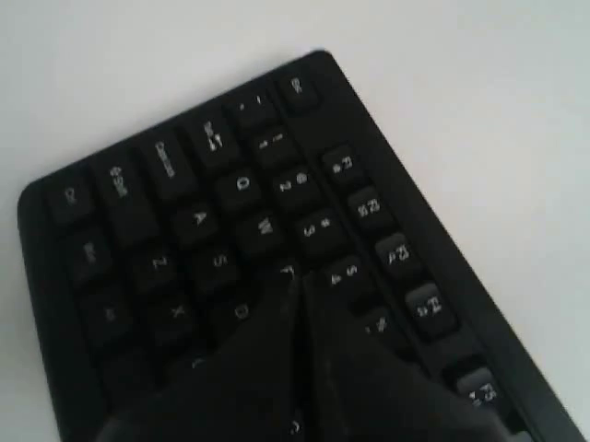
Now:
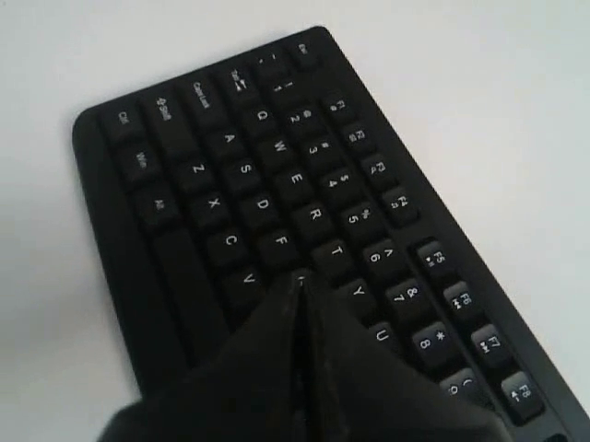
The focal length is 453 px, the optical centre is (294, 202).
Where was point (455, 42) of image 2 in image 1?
[508, 53]
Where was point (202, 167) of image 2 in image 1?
[164, 260]
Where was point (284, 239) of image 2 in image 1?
hidden
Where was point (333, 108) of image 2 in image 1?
[336, 168]
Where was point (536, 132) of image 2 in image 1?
out of view
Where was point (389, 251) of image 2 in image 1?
hidden
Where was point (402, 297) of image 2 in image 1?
out of view
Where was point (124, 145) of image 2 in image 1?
[71, 231]
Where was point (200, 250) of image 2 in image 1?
[158, 381]
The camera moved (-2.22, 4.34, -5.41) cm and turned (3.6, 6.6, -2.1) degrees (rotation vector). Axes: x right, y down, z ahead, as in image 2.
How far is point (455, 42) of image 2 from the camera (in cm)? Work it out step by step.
Match in image 1: (508, 53)
Lens distortion: small
With the camera's turn undone = (508, 53) rotated by (-3.6, -6.6, 2.1) degrees = (449, 96)
Disparity in y = 96 − 42 = 54 px
Pixels from centre = 96 − 202 = -106 px
Depth = (focal length × move down − pixels from centre × move ahead) / disparity = (453 × 4.34 − (-106) × (-5.41)) / 54 = (1966.02 − 573.46) / 54 = 1392.56 / 54 = 25.8 cm
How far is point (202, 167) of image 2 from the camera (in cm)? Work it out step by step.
Match in image 1: (164, 260)
Lens distortion: small
With the camera's turn undone = (164, 260) rotated by (-3.6, -6.6, 2.1) degrees = (101, 286)
Disparity in y = 286 − 167 = 119 px
Pixels from centre = 286 − 202 = 84 px
Depth = (focal length × move down − pixels from centre × move ahead) / disparity = (453 × 4.34 − 84 × (-5.41)) / 119 = (1966.02 − (-454.44)) / 119 = 2420.46 / 119 = 20.3 cm
